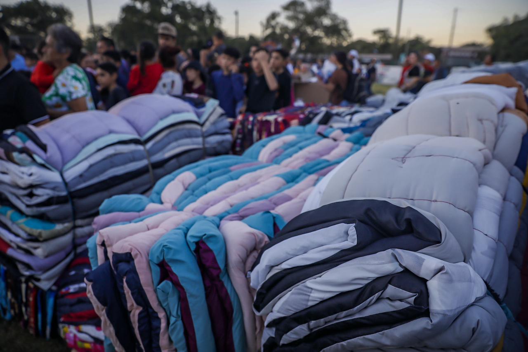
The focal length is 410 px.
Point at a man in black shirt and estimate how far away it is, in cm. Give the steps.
Pixel: (261, 84)
Endpoints: (260, 112), (262, 48)
Apparent size = √((262 − 260)² + (112 − 48)²) = 64 px
Actual size ≈ 70.0 cm
Depth = focal length × actual size ÷ apparent size = 410 × 70.0 ÷ 64 = 448.4 cm
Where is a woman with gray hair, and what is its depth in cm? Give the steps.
Pixel: (65, 73)
Endpoints: (59, 24), (69, 112)
Apparent size = √((69 − 59)² + (112 − 24)²) = 89 px
Actual size ≈ 63.8 cm
Depth = focal length × actual size ÷ apparent size = 410 × 63.8 ÷ 89 = 293.9 cm
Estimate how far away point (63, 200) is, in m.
2.311
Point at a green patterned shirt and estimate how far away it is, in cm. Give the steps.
Pixel: (69, 89)
Endpoints: (45, 104), (87, 77)
Apparent size = √((87 − 45)² + (104 − 77)²) = 50 px
Actual size ≈ 35.0 cm
Depth = focal length × actual size ÷ apparent size = 410 × 35.0 ÷ 50 = 287.0 cm
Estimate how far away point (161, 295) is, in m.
1.735
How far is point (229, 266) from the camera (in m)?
1.786
